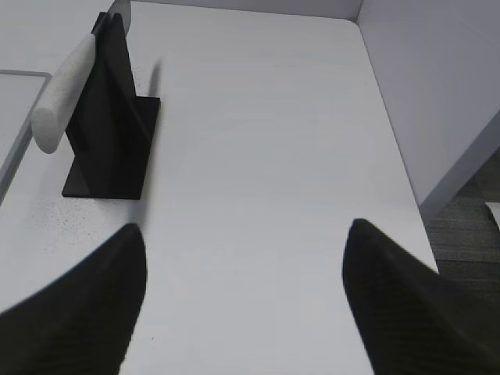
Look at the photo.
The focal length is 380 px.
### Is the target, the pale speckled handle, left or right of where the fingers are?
left

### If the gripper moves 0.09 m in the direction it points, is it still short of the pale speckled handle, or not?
yes

